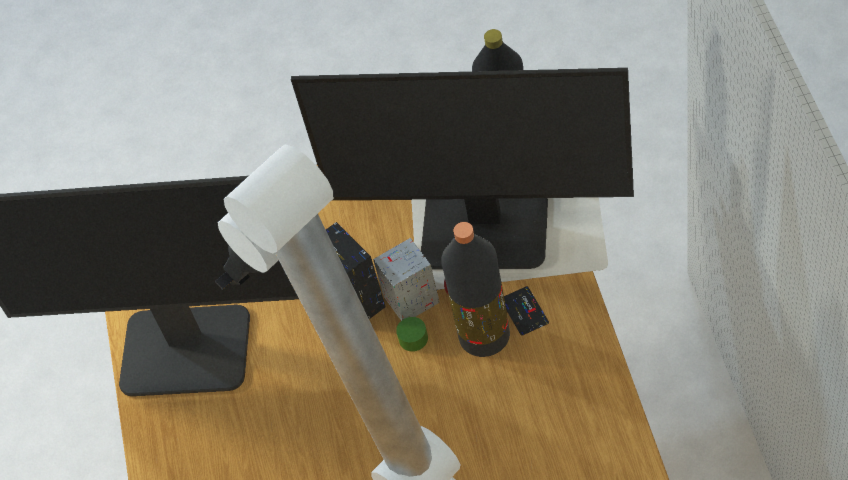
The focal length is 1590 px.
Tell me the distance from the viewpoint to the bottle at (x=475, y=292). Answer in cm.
252cm
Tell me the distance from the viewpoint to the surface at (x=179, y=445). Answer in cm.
266cm
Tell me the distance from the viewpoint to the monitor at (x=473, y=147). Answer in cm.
262cm
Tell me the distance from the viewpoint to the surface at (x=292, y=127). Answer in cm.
398cm
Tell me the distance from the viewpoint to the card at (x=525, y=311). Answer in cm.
272cm
